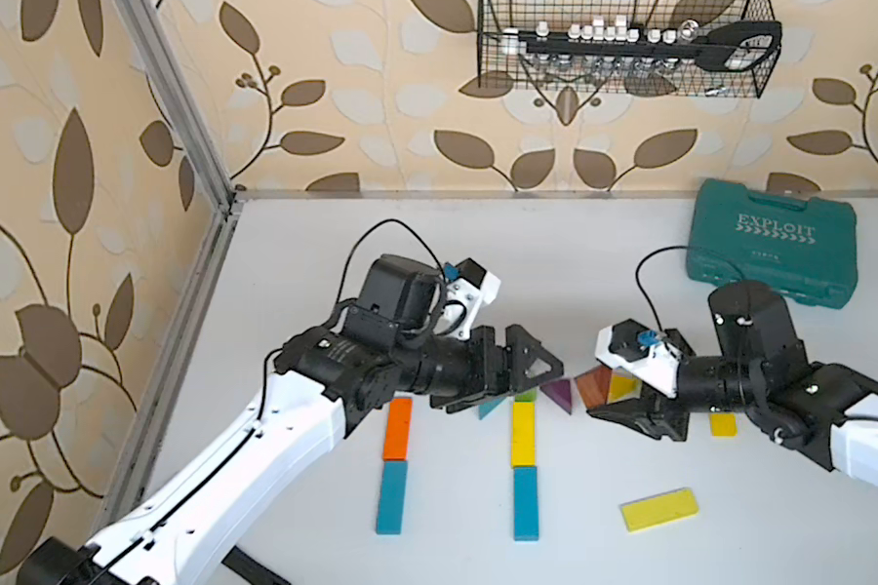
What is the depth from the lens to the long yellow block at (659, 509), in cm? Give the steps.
Edge pixels: (622, 519), (696, 499)
Actual size ≈ 9.6 cm
Size in pixels = √((696 − 622)² + (519 − 499)²) = 77 px
Focal length ≈ 720 px
Depth = focal length × actual size ÷ size in pixels = 720 × 9.6 ÷ 77 = 89.8 cm
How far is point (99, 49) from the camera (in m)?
0.933
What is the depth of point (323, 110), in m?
1.133
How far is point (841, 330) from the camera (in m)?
1.068
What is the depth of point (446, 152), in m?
1.204
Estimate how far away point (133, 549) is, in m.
0.429
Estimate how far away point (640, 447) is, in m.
0.749
